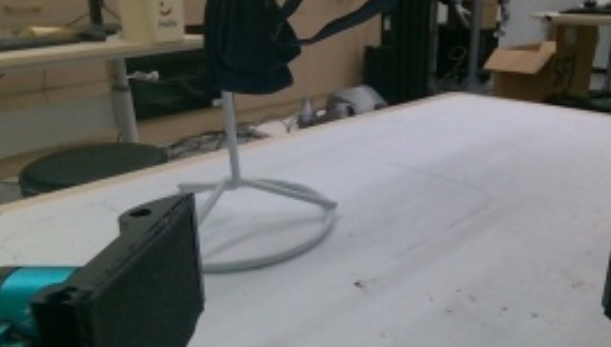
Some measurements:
In this image, the depth of the point at [451, 256] is roughly 0.28 metres.
The camera's distance to the point at [492, 26] comes out to 3.62 metres.
The point at [159, 251] sits 0.08 metres from the camera.
The point at [515, 12] sits 3.87 metres from the camera.
The point at [63, 166] is at a depth of 1.18 metres.
A string stretched from the point at [492, 26] to the point at [451, 256] would measure 3.76 metres.
The depth at the point at [19, 309] is 0.08 metres.
